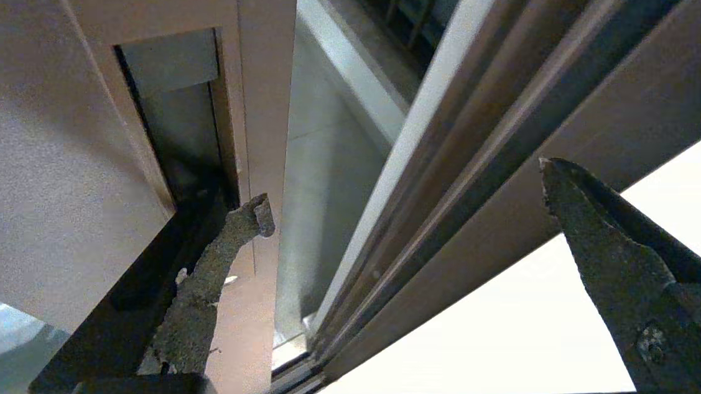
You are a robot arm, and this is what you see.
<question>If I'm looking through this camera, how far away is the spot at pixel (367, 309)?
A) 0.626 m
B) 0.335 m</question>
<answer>A</answer>
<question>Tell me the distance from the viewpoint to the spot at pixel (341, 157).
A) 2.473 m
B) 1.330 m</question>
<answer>B</answer>
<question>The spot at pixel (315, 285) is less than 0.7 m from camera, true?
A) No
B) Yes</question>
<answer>A</answer>
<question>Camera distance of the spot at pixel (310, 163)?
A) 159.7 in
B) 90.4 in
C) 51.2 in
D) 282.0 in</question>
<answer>C</answer>
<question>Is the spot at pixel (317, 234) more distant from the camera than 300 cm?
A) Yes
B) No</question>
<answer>B</answer>
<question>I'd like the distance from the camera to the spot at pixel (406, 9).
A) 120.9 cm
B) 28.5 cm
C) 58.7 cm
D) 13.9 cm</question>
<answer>A</answer>
